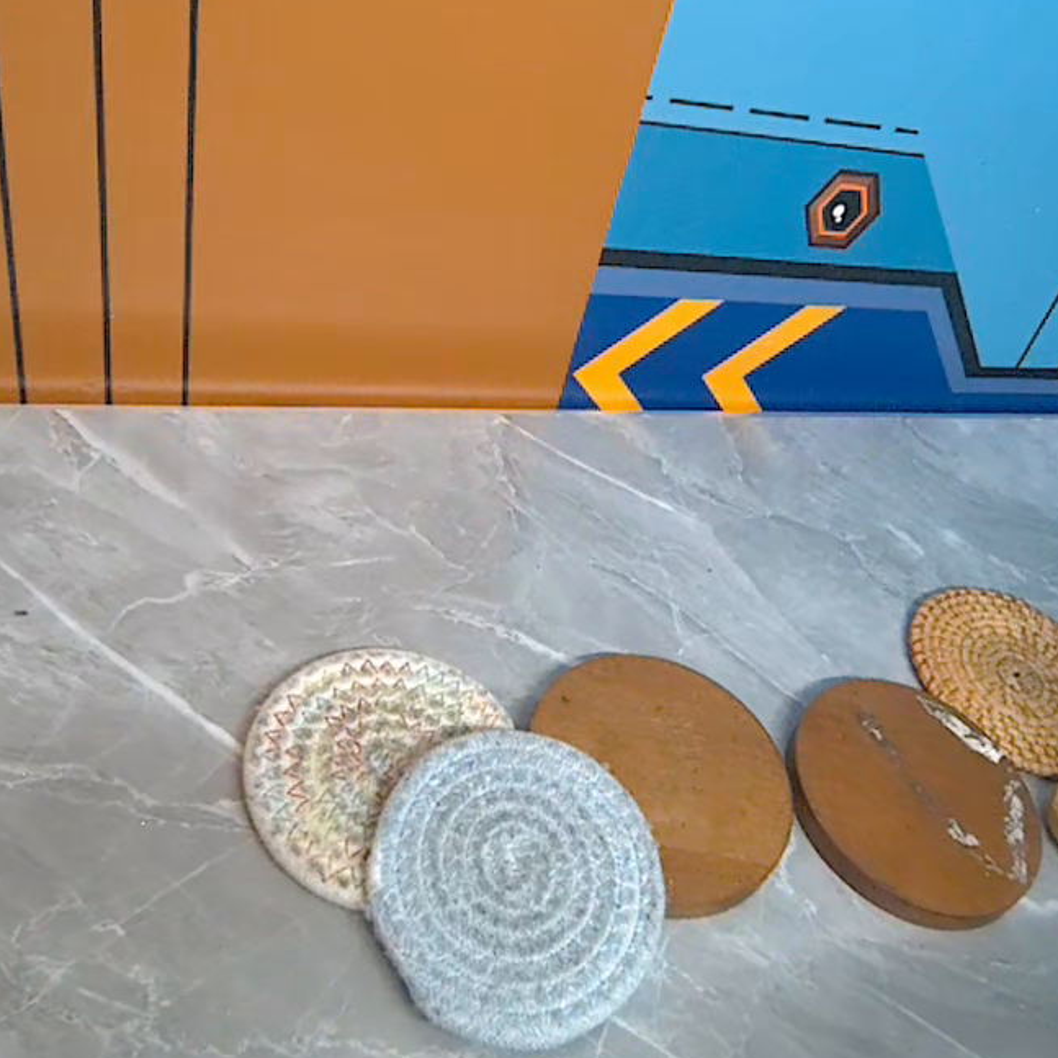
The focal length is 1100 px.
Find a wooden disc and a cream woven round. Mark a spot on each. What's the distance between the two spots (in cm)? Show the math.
Wooden disc: pixel (669, 730), depth: about 45.0 cm
Cream woven round: pixel (375, 703), depth: about 42.7 cm
Difference across the image: about 11.7 cm
Depth difference = 45.0 - 42.7 = 2.3 cm
Total distance = sqrt(difference across the image^2 + depth difference^2) = sqrt(11.7^2 + 2.3^2) = 11.9 cm
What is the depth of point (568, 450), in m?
0.574
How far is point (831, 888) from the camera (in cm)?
43.2
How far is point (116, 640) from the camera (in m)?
0.424
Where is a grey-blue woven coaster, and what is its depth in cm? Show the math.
Position in the image: (517, 867)
Edge pixels: (516, 733), (516, 1049)
Size in pixels = 1049 - 733 = 316 px
True size: about 10.6 cm
Distance from the camera = focal length * true size / size in pixels = 1100 * 10.6 / 316 = 36.9 cm
